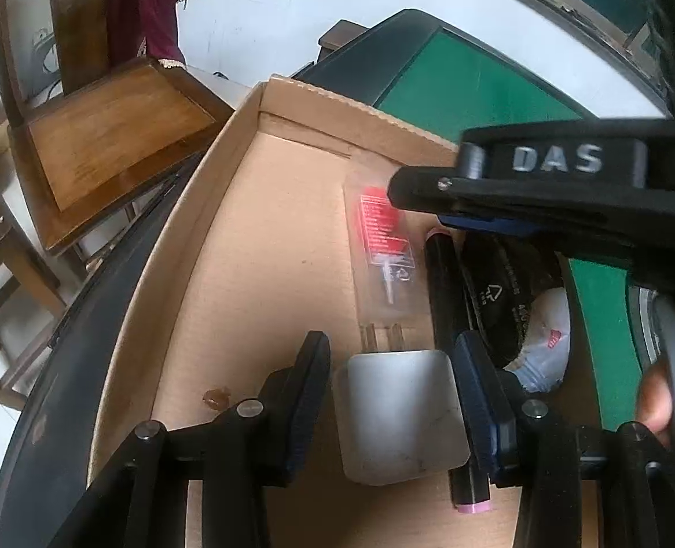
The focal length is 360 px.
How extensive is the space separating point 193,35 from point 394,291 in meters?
1.566

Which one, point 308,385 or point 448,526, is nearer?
point 308,385

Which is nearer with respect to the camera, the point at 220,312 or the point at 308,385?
the point at 308,385

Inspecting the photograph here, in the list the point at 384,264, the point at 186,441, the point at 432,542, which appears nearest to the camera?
the point at 186,441

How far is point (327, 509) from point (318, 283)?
0.304 feet

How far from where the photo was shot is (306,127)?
18.3 centimetres

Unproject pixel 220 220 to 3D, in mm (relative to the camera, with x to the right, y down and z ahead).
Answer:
(-53, -23, 154)

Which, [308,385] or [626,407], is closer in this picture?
[308,385]

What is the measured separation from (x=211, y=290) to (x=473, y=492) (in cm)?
13.0

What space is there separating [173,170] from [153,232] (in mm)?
412

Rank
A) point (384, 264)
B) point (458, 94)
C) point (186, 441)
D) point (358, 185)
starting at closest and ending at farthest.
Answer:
point (186, 441), point (384, 264), point (358, 185), point (458, 94)

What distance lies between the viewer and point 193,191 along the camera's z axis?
12.4 cm

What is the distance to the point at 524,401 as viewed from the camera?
75 mm

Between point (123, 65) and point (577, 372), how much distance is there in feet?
2.887

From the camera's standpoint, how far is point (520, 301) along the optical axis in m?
0.138

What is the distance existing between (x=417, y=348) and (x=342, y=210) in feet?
0.250

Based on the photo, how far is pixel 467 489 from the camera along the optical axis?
0.113m

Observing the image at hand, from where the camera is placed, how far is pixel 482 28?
33.52 inches

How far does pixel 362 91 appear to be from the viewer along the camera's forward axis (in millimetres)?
259

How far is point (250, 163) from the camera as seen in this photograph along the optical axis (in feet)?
0.573

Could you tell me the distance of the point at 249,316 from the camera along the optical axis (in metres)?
0.138

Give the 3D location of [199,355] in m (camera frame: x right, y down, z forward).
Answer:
(-0.052, 0.031, 0.125)

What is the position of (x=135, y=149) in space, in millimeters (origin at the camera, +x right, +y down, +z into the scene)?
(-332, -189, 482)
